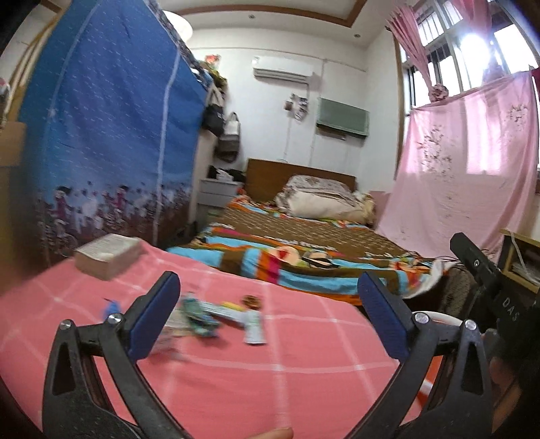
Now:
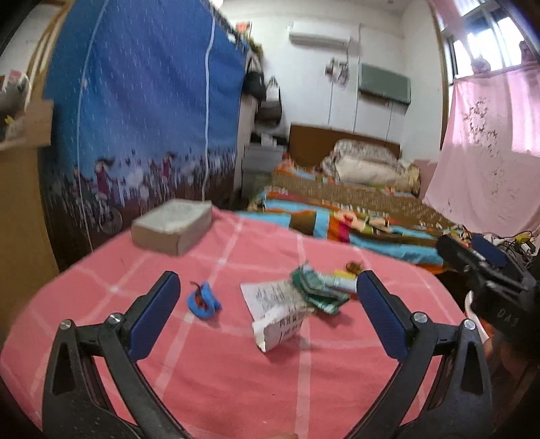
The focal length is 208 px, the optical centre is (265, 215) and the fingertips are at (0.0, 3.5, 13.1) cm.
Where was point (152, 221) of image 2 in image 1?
[90, 249]
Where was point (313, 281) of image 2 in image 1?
[194, 309]
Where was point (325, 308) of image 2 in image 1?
[198, 331]
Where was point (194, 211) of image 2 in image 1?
[124, 244]
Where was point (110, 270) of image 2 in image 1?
[56, 285]
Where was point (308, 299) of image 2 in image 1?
[189, 323]
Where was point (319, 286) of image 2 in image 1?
[199, 313]
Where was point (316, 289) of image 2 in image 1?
[194, 315]
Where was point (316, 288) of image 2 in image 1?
[196, 315]
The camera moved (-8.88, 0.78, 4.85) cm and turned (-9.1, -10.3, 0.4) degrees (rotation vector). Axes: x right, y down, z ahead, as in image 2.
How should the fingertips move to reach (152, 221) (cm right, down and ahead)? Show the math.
In image 1: (90, 249)
Lens distortion: too large to triangulate
Depth by eye: about 27.0 cm
Right of the camera: about -16.4 cm
Down from the camera: about 0.9 cm
From the fingertips = (right, down, depth) - fingertips = (-16.4, 0.9, 27.0) - (0.0, 3.5, 13.1) = (-16.4, -2.6, 13.9) cm
Would closing now pinch that exact spot? no
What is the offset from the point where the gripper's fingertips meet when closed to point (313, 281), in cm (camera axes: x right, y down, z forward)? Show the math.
In image 1: (194, 309)
Lens distortion: too large to triangulate
Depth by eye: about 19.4 cm
Right of the camera: about 4.7 cm
Down from the camera: about 6.5 cm
From the fingertips = (right, down, depth) - fingertips = (4.7, 6.5, 19.4) - (0.0, 3.5, 13.1) = (4.7, 3.0, 6.3) cm
Would closing now pinch that exact spot? no
